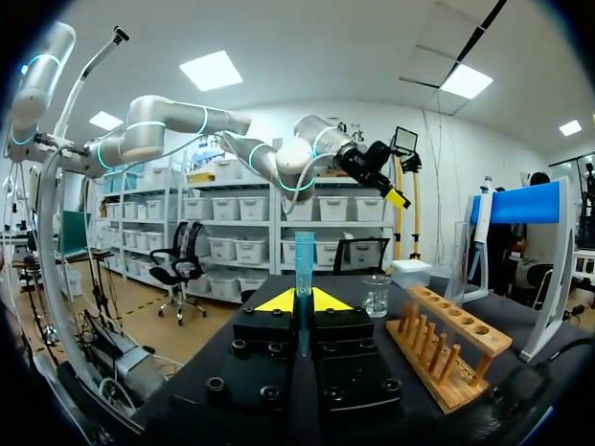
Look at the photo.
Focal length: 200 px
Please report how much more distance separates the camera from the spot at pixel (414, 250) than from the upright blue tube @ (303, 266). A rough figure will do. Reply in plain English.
Around 1.7 meters, I think.
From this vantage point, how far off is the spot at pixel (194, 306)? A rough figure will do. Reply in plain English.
1.8 meters from the camera.
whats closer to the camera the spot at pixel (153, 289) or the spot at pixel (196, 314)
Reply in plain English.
The nearer one is the spot at pixel (196, 314).
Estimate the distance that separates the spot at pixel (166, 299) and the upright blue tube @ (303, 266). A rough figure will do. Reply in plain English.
Approximately 2.6 meters.
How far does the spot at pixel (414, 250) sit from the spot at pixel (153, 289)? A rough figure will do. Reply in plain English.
My estimate is 3.3 meters.
